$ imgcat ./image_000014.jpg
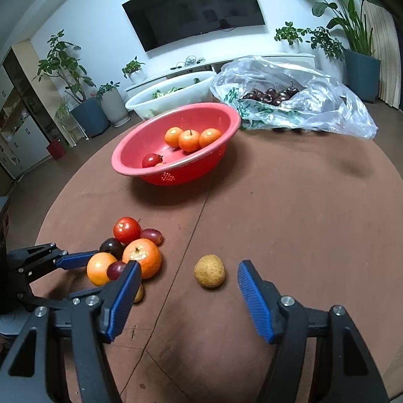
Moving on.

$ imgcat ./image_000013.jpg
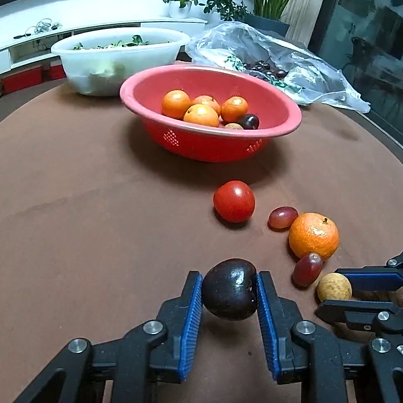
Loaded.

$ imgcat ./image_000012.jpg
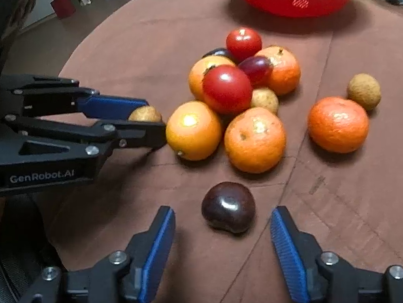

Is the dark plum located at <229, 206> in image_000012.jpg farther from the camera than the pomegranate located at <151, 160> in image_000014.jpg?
no

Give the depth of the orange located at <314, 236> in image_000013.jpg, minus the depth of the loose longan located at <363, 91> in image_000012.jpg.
0.042 m

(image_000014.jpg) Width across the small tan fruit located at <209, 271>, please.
around 0.025 m

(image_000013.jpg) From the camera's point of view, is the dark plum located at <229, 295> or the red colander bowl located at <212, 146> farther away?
the red colander bowl

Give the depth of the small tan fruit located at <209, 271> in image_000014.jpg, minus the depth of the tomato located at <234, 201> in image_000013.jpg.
-0.059 m

